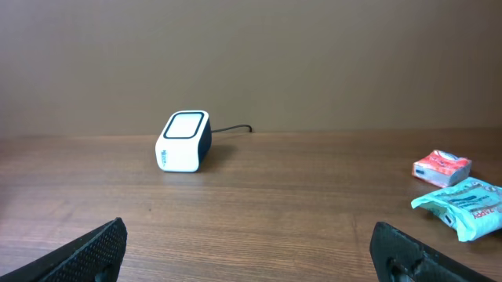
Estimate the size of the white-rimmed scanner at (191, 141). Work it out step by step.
True span ≈ 10.9 cm
Opposite edges: (157, 141), (211, 141)
Apparent span = 211 − 157 = 54 px
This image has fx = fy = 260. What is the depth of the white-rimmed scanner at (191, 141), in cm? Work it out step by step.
Distance from the camera = focal length × true span ÷ apparent span = 260 × 10.9 ÷ 54 = 52.5 cm
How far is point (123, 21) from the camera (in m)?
0.572
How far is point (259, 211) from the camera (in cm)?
37.8
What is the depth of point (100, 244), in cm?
7.8
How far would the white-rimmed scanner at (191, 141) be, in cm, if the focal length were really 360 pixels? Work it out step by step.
Distance from the camera = focal length × true span ÷ apparent span = 360 × 10.9 ÷ 54 = 72.7 cm
